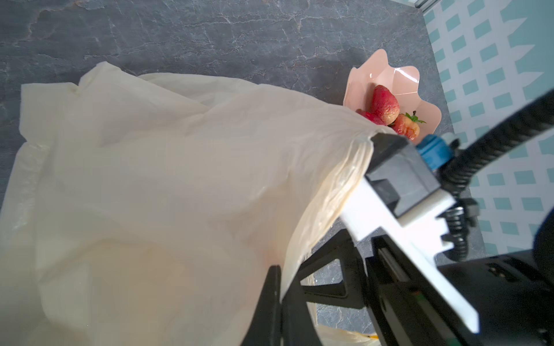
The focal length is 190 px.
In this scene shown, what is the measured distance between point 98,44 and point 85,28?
2.2 cm

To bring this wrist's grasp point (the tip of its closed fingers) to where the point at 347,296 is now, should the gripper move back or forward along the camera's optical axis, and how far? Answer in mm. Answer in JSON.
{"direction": "forward", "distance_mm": 81}

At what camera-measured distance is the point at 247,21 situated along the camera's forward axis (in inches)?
13.02

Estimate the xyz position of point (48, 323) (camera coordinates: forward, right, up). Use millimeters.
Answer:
(180, -214, -135)

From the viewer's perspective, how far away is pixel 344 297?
0.18m

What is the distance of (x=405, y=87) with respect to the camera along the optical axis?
1.308 ft

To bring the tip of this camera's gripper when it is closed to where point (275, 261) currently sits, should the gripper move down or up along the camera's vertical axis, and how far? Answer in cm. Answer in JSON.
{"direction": "down", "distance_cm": 4.6}

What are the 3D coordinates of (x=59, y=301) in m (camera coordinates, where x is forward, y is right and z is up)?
(0.183, -0.208, -0.118)

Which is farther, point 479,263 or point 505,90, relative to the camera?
point 505,90

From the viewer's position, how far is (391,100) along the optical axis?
36.6cm

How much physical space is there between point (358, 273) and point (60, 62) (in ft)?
1.26

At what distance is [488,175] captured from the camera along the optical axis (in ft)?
1.73

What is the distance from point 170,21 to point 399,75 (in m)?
0.41

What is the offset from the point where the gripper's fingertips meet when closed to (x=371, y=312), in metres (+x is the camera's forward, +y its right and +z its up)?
(0.071, 0.080, -0.065)

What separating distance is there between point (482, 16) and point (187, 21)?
0.71 metres

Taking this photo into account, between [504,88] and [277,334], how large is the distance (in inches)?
29.16

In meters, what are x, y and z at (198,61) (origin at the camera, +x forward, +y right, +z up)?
(0.287, -0.119, 0.149)

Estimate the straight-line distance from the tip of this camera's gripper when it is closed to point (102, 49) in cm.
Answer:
32.6

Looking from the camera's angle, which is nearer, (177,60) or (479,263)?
(479,263)

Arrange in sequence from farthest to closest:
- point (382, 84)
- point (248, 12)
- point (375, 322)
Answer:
point (382, 84)
point (248, 12)
point (375, 322)

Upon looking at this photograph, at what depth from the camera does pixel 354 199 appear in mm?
92

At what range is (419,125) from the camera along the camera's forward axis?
41.1 cm

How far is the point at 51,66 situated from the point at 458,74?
2.830 ft

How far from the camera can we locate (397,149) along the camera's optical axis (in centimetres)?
8.8

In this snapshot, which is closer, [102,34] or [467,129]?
[102,34]

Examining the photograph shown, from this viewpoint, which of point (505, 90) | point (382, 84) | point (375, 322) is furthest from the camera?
point (505, 90)

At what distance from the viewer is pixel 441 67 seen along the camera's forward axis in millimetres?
571
